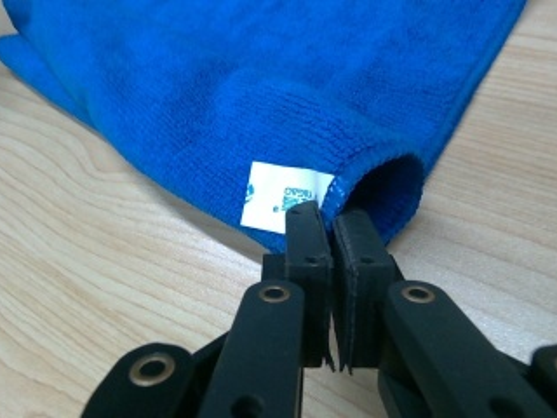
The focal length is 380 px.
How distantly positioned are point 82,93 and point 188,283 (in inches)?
4.89

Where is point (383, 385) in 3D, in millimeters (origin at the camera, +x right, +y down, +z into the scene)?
(20, 33, 70)

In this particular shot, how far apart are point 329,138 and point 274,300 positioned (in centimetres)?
6.2

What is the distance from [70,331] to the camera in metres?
0.148

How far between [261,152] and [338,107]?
1.28 inches

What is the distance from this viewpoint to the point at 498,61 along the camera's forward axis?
0.145 m

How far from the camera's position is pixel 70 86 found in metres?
0.208

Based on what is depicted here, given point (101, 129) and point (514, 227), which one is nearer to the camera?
point (514, 227)

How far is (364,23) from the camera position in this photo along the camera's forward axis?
0.175m

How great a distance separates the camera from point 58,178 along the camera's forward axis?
19.6cm

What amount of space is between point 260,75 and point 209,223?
0.069 meters

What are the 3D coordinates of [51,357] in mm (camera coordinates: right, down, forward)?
(-86, 56, 145)

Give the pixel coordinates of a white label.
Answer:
[284,199]

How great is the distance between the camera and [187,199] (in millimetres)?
150

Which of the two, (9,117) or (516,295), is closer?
(516,295)

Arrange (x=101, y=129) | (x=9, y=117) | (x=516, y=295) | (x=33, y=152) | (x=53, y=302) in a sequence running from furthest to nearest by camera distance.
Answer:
(x=9, y=117)
(x=33, y=152)
(x=101, y=129)
(x=53, y=302)
(x=516, y=295)

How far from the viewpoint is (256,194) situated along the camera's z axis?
0.122 meters

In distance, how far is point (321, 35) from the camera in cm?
17.9
